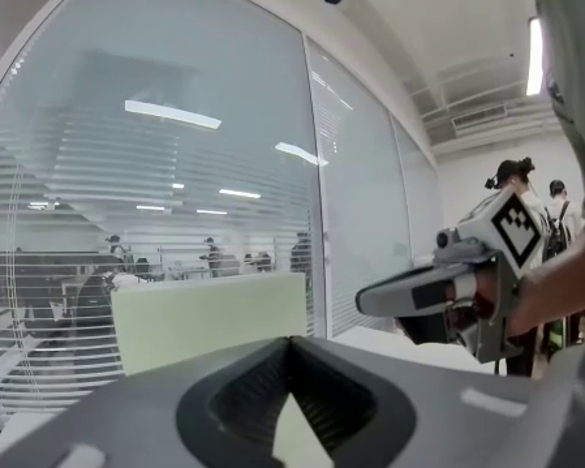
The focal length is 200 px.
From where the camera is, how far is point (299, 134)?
2.393 ft

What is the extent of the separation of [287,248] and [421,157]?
2465 mm

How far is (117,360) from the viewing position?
0.972ft

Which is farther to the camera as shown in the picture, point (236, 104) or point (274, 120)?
point (274, 120)

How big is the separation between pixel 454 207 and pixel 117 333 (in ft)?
12.755

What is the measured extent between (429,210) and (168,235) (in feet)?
8.245

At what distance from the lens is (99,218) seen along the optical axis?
315 mm

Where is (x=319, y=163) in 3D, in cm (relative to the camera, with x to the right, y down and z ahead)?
(11.2, -28.7, 77.4)

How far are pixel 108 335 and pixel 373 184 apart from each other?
1.280 meters

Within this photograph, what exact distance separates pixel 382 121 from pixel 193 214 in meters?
1.571

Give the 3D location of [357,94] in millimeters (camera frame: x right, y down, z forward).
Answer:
(453, -957, 1167)

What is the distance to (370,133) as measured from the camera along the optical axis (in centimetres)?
117.6

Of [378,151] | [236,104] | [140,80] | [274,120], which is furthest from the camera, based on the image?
[378,151]

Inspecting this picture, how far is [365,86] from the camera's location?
4.247 feet

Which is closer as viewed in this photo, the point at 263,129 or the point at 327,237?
the point at 263,129

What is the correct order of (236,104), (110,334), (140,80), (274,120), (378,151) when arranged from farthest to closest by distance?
1. (378,151)
2. (274,120)
3. (236,104)
4. (140,80)
5. (110,334)

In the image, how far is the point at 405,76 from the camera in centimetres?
213.7

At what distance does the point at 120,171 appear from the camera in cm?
34.9

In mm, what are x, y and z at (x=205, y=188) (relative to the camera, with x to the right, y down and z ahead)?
(-230, -123, 487)

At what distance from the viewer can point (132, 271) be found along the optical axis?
1.162ft

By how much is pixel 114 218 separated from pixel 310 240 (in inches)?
23.35

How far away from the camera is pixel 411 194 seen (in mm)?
1581

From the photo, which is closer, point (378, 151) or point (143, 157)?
point (143, 157)
